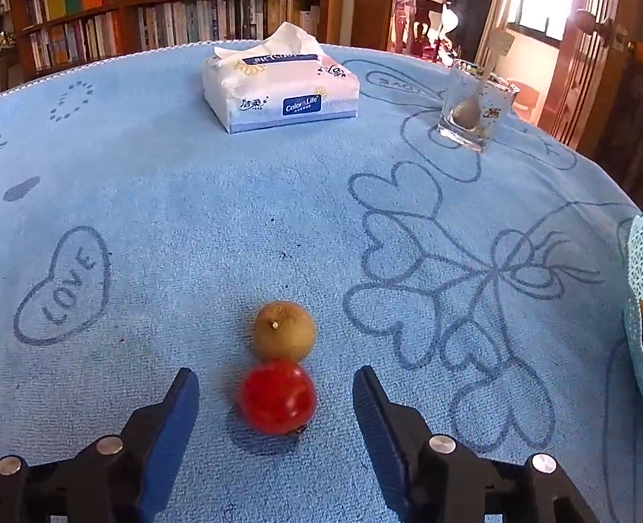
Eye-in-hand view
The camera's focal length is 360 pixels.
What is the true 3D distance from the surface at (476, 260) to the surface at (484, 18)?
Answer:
4.623 metres
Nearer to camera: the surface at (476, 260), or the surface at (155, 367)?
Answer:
the surface at (155, 367)
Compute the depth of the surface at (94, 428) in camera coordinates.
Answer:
0.113 metres
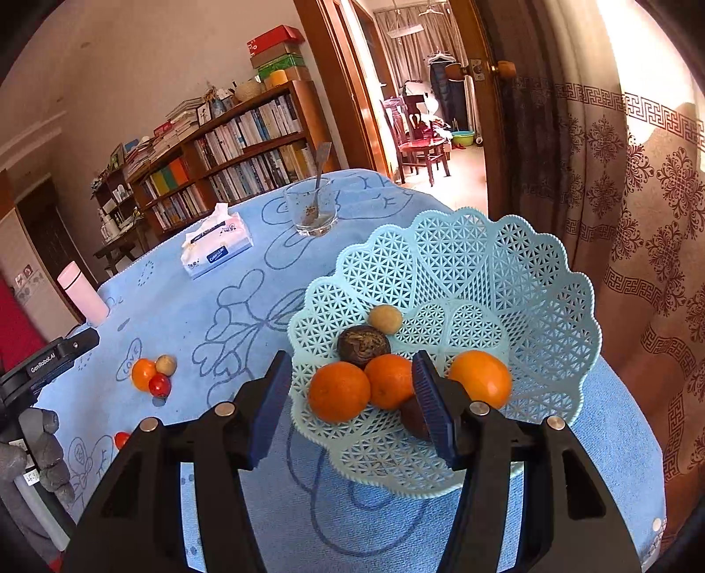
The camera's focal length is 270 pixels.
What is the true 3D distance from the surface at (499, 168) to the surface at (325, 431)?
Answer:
0.676 metres
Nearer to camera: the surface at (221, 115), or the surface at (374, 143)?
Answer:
the surface at (221, 115)
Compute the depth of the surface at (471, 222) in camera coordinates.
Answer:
0.208 metres
